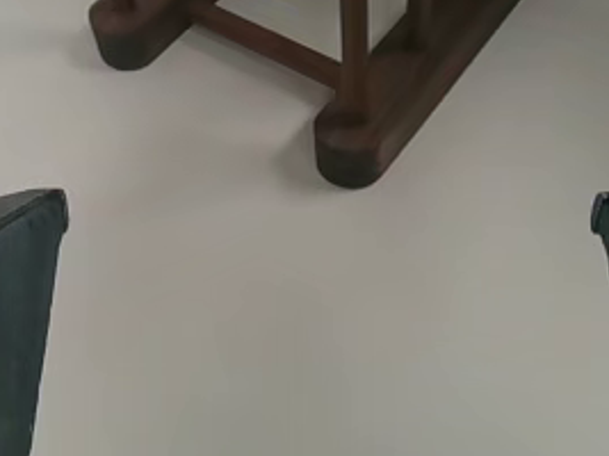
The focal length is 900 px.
The distance from the camera to the spot at pixel (400,1) is 12.9 inches.
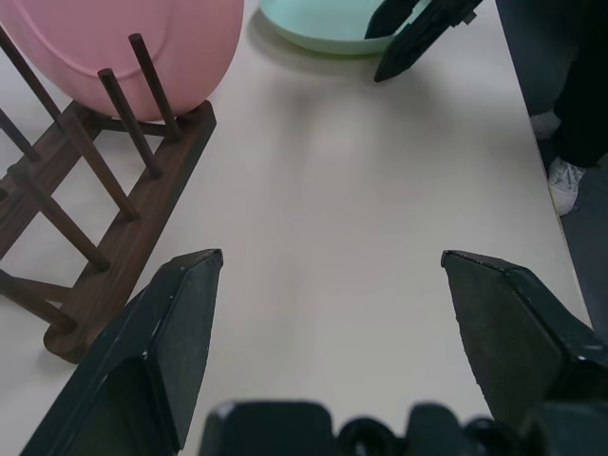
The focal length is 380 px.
The distance from the camera to the rack @ (105,257) is 8.1 inches.
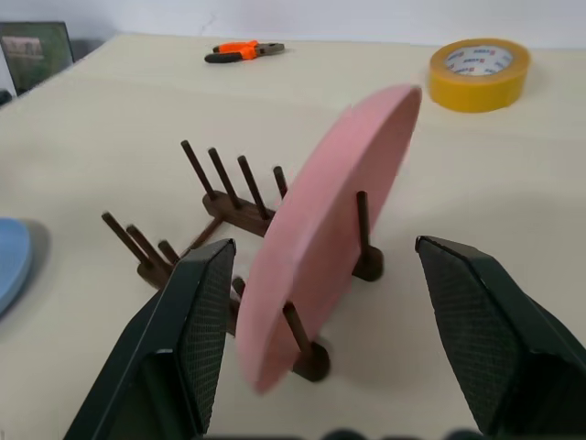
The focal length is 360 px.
The distance from the camera to the spot at pixel (203,282) is 3.0 inches.
